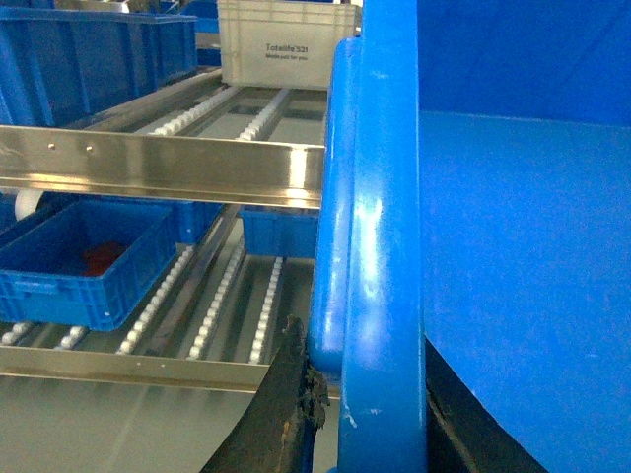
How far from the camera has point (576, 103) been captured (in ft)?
0.91

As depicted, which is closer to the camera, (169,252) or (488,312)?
(488,312)

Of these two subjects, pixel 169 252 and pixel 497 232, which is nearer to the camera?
pixel 497 232

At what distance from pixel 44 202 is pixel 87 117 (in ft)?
2.56

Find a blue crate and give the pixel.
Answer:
(79,255)

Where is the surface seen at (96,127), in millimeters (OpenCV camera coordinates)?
(-379, -195, 652)

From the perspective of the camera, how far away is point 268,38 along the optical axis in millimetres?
1193

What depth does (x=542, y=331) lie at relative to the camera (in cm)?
23.7

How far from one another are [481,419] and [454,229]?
0.658 feet

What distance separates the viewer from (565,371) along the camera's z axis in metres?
0.23

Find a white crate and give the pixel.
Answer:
(286, 43)

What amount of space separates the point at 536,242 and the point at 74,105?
2.356 feet

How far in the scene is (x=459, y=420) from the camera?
0.07 m

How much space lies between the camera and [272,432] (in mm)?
70

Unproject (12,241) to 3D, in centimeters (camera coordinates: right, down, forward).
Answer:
(-86.4, -0.9, 108.7)

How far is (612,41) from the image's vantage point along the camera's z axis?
0.734 ft

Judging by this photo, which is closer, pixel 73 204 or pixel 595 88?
pixel 595 88

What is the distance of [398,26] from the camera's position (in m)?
0.10

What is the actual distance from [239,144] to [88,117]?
12.99 inches
